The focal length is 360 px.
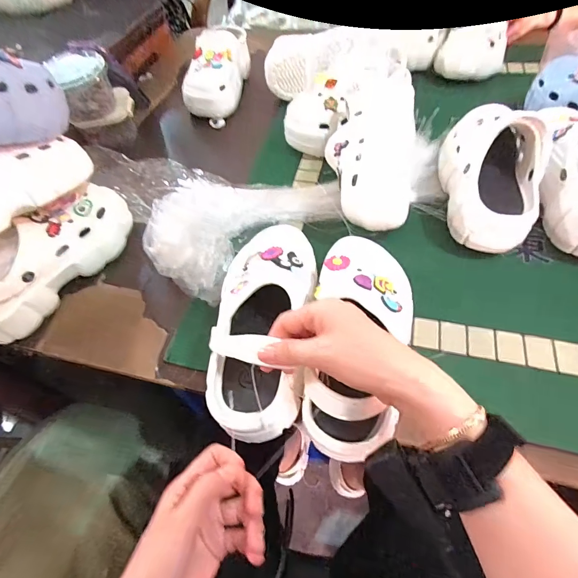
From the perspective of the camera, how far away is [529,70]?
0.719m

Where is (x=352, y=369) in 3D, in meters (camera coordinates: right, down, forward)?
(0.044, 0.056, 0.252)

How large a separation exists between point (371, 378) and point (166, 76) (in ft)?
3.466

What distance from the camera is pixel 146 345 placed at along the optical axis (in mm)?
463

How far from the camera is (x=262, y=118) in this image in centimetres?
80.0

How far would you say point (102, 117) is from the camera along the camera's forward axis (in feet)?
2.191

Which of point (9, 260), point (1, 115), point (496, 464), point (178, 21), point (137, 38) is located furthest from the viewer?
point (178, 21)

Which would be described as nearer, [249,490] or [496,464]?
[496,464]

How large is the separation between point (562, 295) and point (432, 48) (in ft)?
1.876

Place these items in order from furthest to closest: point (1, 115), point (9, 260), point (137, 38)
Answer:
point (137, 38)
point (9, 260)
point (1, 115)

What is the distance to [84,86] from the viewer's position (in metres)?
0.633

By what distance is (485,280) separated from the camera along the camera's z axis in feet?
1.625

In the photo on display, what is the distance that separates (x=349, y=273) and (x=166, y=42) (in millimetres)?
929

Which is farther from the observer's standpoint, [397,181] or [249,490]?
[397,181]

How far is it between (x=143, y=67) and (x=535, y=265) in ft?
3.116

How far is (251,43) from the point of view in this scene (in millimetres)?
861

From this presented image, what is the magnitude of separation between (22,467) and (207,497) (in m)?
0.593

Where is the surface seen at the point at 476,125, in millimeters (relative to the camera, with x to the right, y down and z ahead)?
(266, -232, 509)

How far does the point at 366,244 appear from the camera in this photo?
1.409 ft

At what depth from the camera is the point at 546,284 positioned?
47.3 cm

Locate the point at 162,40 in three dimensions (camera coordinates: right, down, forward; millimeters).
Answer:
(-329, -645, 930)

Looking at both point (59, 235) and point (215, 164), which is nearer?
point (59, 235)

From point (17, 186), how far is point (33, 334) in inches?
7.87
